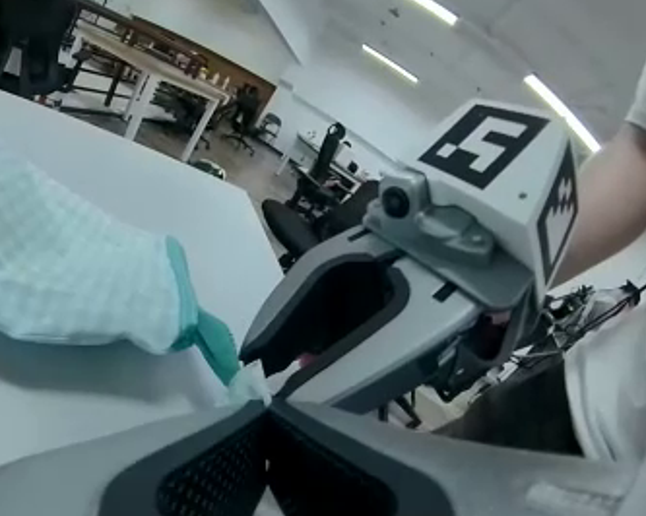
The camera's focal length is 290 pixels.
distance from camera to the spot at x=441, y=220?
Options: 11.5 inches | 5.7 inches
5.7 inches
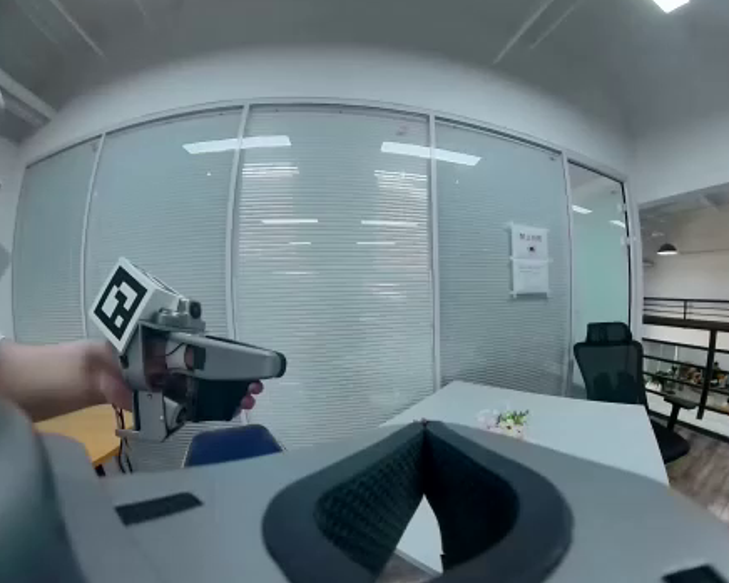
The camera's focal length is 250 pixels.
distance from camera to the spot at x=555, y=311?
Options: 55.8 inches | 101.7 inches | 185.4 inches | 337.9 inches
55.8 inches
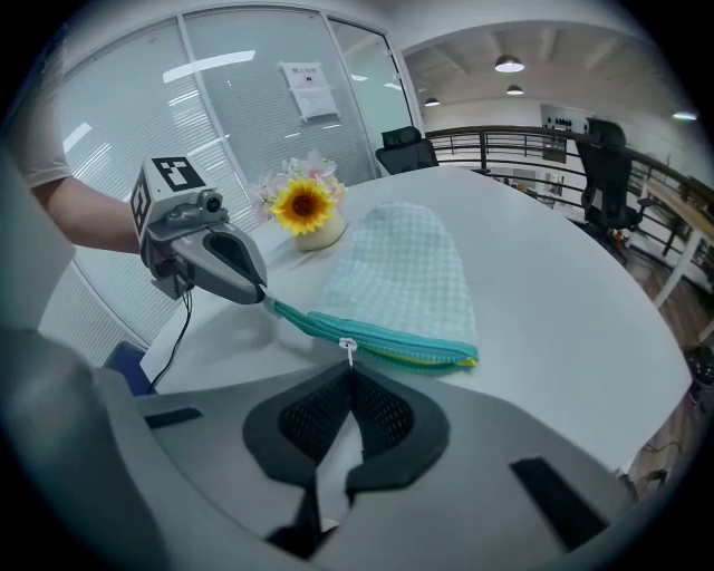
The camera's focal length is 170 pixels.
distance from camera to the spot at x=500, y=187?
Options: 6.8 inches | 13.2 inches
13.2 inches
